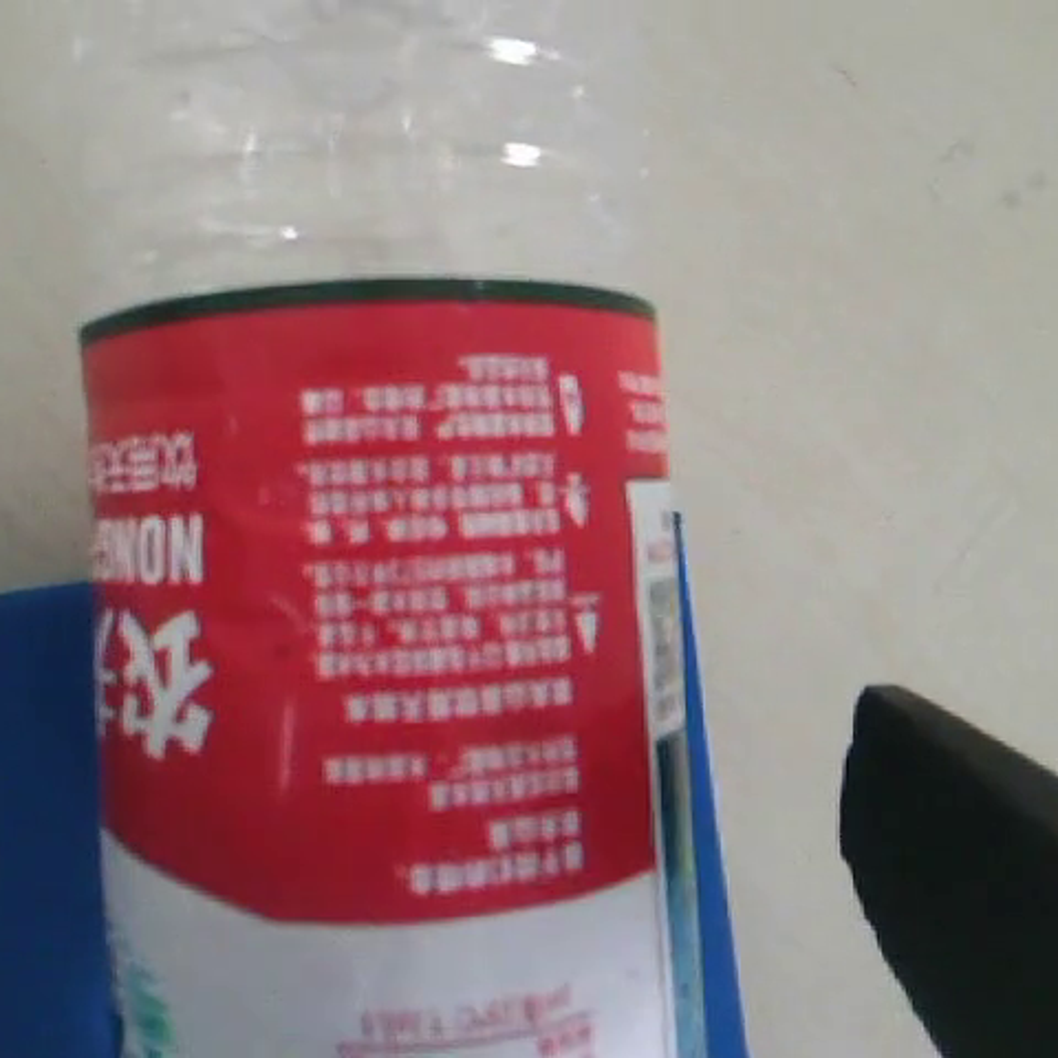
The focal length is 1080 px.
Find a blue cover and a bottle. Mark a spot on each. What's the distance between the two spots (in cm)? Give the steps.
Blue cover: at (5, 660), depth ≈ 14.1 cm
Bottle: at (386, 560), depth ≈ 9.0 cm
Difference across the image ≈ 5.3 cm
Depth difference = 14.1 − 9.0 = 5.1 cm
Total distance = √(difference across the image² + depth difference²) = √(5.3² + 5.1²) = 7.4 cm
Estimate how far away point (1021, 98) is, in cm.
22.4
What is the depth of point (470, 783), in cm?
9.0
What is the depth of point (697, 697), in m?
0.177
